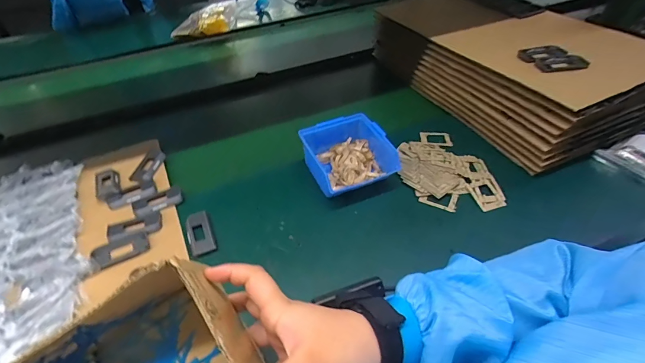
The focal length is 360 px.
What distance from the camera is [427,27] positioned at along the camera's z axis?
1.003m

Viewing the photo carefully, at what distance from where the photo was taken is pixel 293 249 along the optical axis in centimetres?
50.9

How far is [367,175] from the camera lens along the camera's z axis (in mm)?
586

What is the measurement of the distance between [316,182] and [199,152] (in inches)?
10.00

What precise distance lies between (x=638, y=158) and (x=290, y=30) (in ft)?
2.994

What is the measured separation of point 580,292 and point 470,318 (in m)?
0.115

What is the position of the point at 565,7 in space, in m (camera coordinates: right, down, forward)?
(0.691, -0.496, 1.025)

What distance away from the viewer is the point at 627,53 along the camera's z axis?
55.5cm

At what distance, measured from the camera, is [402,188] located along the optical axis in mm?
574

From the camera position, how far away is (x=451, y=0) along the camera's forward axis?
865mm

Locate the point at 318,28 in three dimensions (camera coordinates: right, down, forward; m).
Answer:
(-0.012, -0.469, 1.104)

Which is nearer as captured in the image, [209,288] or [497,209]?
[209,288]

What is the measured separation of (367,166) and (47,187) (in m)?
0.536

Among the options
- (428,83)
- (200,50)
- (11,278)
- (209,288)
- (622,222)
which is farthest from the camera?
(200,50)

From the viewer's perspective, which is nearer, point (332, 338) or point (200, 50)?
point (332, 338)

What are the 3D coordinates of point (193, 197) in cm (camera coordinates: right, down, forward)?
(-21.0, 2.6, 58.4)

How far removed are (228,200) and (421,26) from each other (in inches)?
30.44

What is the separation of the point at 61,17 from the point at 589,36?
1470 mm

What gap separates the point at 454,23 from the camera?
0.946 meters

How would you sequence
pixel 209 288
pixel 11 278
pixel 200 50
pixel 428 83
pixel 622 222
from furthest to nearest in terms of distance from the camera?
pixel 200 50
pixel 428 83
pixel 622 222
pixel 11 278
pixel 209 288

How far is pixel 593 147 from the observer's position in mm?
583

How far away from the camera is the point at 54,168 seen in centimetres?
63.4
